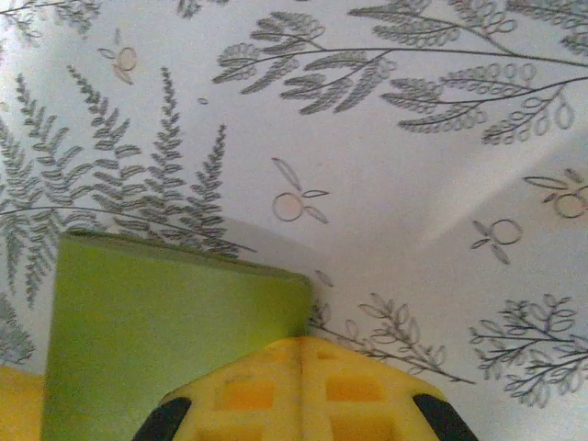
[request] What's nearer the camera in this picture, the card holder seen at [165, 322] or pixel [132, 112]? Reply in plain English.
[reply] The card holder seen at [165, 322] and pixel [132, 112] differ in depth, and the closer of them is the card holder seen at [165, 322].
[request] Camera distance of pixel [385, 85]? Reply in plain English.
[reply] Looking through the camera, pixel [385, 85] is about 0.085 meters away.
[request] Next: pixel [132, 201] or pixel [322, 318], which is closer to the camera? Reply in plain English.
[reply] Of pixel [132, 201] and pixel [322, 318], nearest the camera position is pixel [322, 318].
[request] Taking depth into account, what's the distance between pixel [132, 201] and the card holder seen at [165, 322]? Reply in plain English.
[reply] The card holder seen at [165, 322] lies at a distance from pixel [132, 201] of about 0.046 meters.
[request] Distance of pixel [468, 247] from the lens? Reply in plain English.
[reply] The z-distance from the camera to pixel [468, 247] is 0.081 meters.
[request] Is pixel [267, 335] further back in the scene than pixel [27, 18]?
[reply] no
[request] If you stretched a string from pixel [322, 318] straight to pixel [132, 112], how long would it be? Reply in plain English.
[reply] The segment joining pixel [322, 318] and pixel [132, 112] has a length of 0.088 meters.
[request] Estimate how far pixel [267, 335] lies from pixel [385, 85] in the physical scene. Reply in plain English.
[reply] The distance separating pixel [385, 85] and pixel [267, 335] is roughly 0.068 meters.
